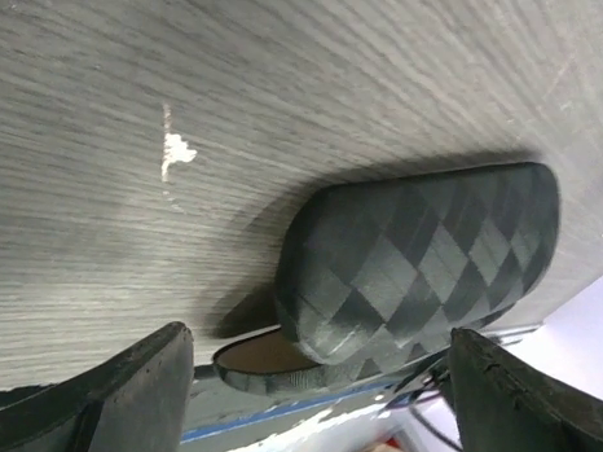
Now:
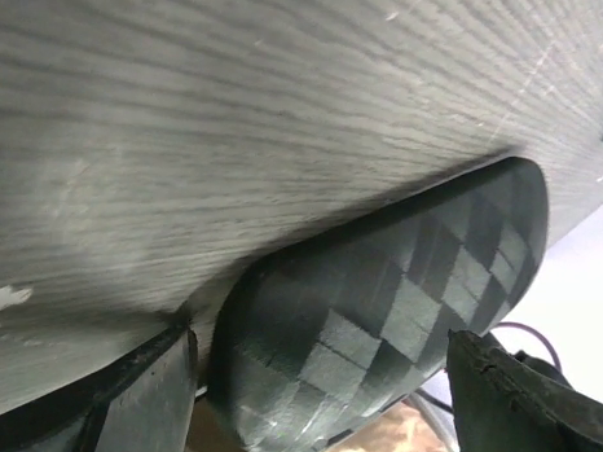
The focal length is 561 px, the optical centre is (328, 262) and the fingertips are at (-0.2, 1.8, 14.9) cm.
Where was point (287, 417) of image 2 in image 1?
[327, 334]
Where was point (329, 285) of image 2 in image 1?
[382, 213]
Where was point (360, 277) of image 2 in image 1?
[406, 214]
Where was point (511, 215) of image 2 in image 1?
[529, 205]
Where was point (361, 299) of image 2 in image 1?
[410, 234]
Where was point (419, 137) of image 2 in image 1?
[465, 116]
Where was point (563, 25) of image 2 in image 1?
[581, 42]
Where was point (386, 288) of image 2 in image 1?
[426, 227]
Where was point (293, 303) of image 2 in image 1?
[353, 220]
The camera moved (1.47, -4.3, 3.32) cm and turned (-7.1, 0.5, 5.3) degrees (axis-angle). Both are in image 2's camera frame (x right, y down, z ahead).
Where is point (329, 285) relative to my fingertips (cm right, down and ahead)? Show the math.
Match in image 1: (382, 213)
Lens distortion: small
Without the rotation = (382, 213) rotated by (7.1, -0.5, -5.3) degrees = (370, 137)
Shift in y = 137 - 285 = -148 px
Pixels from centre = 137 - 262 = -125 px
Depth = (focal length * move down - pixels from centre * move ahead) / shift = (561 * (-4.3) - (-125) * 3.32) / (-148) = (-2412.3 - (-415)) / (-148) = -1997.3 / (-148) = 13.5 cm
Right of the camera = (x - centre x) * depth / focal length = (329 - 328) * 13.5 / 561 = 0.0 cm
Down from the camera = (y - centre y) * depth / focal length = (285 - 262) * 13.5 / 561 = 0.6 cm
From the fingertips = (right, down, depth) - fingertips = (0.0, 0.6, 13.5) - (-0.2, 1.8, 14.9) = (0.2, -1.2, -1.4) cm
Is that point where the fingertips would close? no
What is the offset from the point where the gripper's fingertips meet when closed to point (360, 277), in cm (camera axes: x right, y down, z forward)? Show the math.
Match in image 1: (406, 214)
Lens distortion: small
Without the rotation = (406, 214) rotated by (7.1, -0.5, -5.3) degrees = (394, 136)
Shift in y = 136 - 277 = -141 px
Pixels from centre = 136 - 262 = -126 px
Depth = (focal length * move down - pixels from centre * move ahead) / shift = (561 * (-4.3) - (-126) * 3.32) / (-141) = (-2412.3 - (-418.32)) / (-141) = -1993.98 / (-141) = 14.1 cm
Right of the camera = (x - centre x) * depth / focal length = (360 - 328) * 14.1 / 561 = 0.8 cm
Down from the camera = (y - centre y) * depth / focal length = (277 - 262) * 14.1 / 561 = 0.4 cm
From the fingertips = (right, down, depth) - fingertips = (0.8, 0.4, 14.1) - (-0.2, 1.8, 14.9) = (1.0, -1.4, -0.8) cm
Is that point where the fingertips would close? maybe
